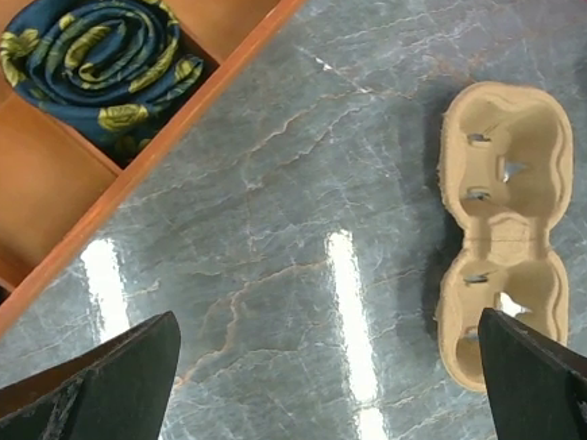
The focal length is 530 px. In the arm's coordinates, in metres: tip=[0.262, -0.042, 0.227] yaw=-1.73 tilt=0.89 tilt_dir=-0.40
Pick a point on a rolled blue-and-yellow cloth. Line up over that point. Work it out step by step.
Rolled blue-and-yellow cloth: pixel (96, 46)
Spot straight below the gripper: (240, 277)
Gap right in the image ≈ -0.082 m
Gap up in the image ≈ 0.130 m
Image right, in the arm's axes = (cos(yaw), sin(yaw)) = (cos(-1.73), sin(-1.73)) = (-0.159, -0.987)
Image up, in the arm's axes = (-sin(yaw), cos(yaw)) = (0.987, -0.159)
Move = gap right × image right + gap up × image up = -0.082 × (-0.159, -0.987) + 0.130 × (0.987, -0.159) = (0.141, 0.060) m
Goal = tip + move = (0.262, -0.042) + (0.141, 0.060) = (0.403, 0.018) m
Distance to move = √(0.141² + 0.060²) = 0.153 m
Lined up already (within 0.02 m)? 0.153 ≥ 0.02, so no
